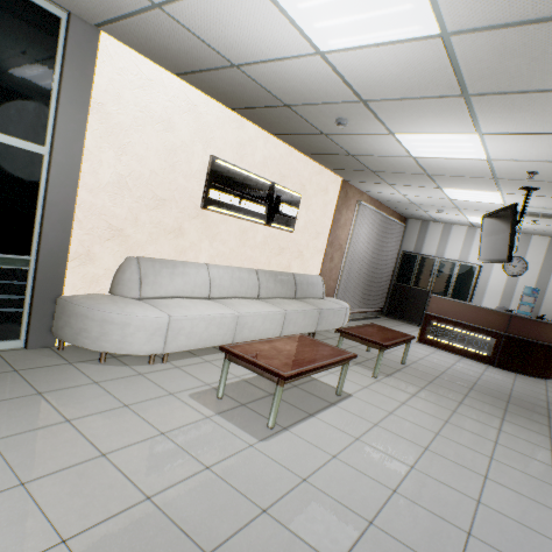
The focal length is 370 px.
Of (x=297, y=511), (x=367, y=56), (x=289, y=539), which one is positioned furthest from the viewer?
(x=367, y=56)

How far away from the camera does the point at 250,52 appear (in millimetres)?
3561

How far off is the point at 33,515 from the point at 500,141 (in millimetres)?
5497

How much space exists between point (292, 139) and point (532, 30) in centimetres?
382

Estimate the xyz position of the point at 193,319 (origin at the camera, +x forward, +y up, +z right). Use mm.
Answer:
(4344, -527, -987)

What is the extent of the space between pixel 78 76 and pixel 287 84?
82.9 inches

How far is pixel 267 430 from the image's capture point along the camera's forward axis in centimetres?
324

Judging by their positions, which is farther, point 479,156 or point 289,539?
point 479,156

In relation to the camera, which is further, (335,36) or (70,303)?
(70,303)

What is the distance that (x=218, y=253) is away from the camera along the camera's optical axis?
18.9 ft

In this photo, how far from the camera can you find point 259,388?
4.13m

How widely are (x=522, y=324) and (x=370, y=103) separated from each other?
20.7ft

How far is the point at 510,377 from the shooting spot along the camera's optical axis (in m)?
7.64

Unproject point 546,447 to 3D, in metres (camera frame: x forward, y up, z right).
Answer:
(4.41, -1.96, 3.05)

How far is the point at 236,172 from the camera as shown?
5.64 m

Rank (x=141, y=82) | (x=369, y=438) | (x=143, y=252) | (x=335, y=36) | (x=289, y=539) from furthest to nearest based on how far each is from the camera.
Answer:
1. (x=143, y=252)
2. (x=141, y=82)
3. (x=369, y=438)
4. (x=335, y=36)
5. (x=289, y=539)

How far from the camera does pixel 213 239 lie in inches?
221

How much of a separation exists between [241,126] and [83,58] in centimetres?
242

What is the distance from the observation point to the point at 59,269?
3.79 metres

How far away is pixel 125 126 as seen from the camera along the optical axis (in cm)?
409

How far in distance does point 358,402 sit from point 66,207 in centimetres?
388

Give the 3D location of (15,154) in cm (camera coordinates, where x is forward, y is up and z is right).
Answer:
(334, 113, -243)

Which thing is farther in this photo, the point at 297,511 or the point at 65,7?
the point at 65,7
